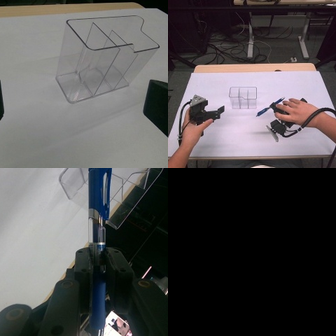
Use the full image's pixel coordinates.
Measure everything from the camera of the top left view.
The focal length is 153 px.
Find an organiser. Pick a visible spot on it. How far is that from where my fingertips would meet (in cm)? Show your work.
Where the fingertips would meet: at (77, 86), depth ≈ 11.2 cm
Organiser: at (106, 57), depth ≈ 17.2 cm
Ahead = object depth − fingertip depth = 17.2 − 11.2 = 6.0 cm
Right of the fingertips ≈ 3.8 cm
Down from the fingertips ≈ -3.2 cm
Distance = √(ahead² + right² + down²) = √(6.0² + 3.8² + (-3.2)²) = 7.8 cm
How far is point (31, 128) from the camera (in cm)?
19.5
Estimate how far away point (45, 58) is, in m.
0.284
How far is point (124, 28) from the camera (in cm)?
23.9
